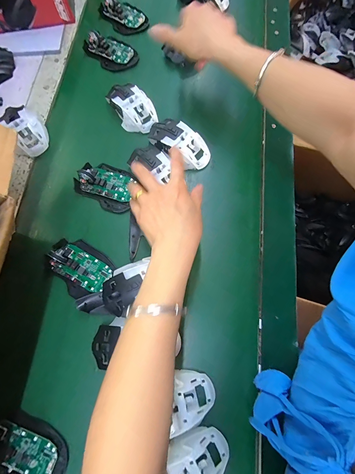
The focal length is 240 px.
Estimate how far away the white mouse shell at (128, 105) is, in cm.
43.2
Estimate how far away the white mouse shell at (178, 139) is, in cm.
40.4
